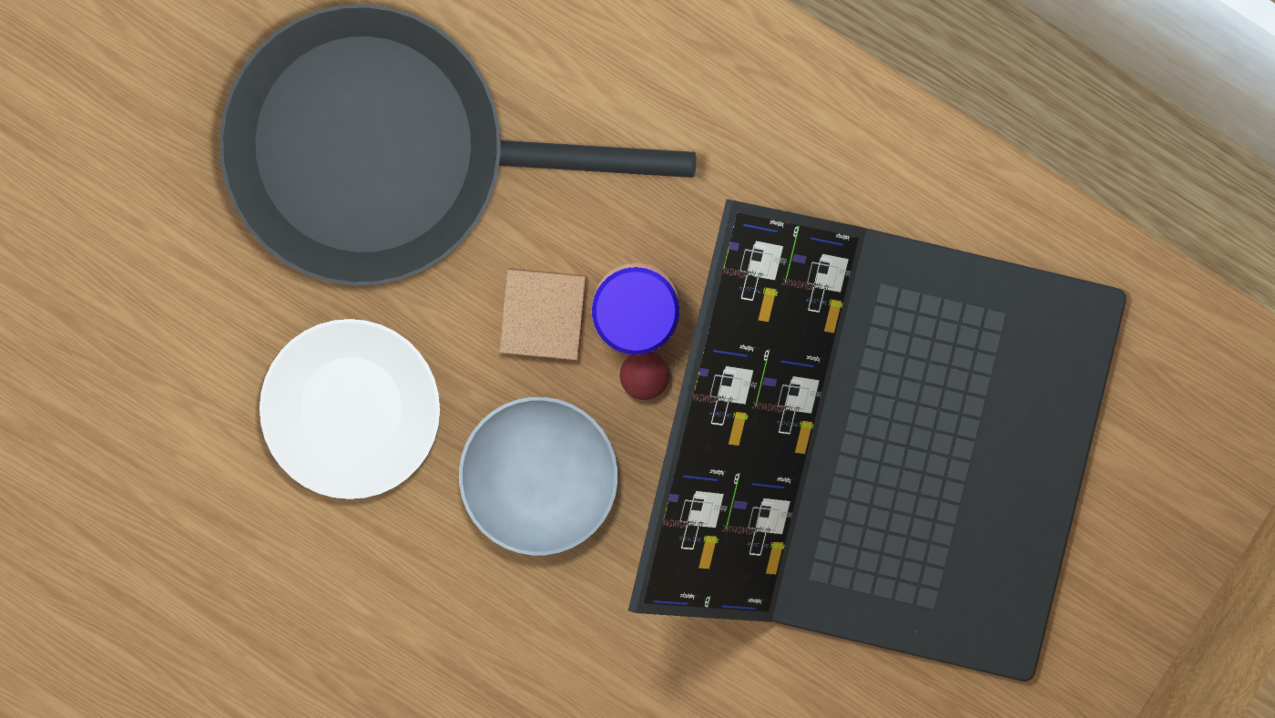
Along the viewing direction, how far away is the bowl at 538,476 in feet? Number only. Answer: 13.0
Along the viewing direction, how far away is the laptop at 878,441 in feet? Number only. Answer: 13.0
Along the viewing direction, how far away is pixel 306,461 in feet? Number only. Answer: 13.0
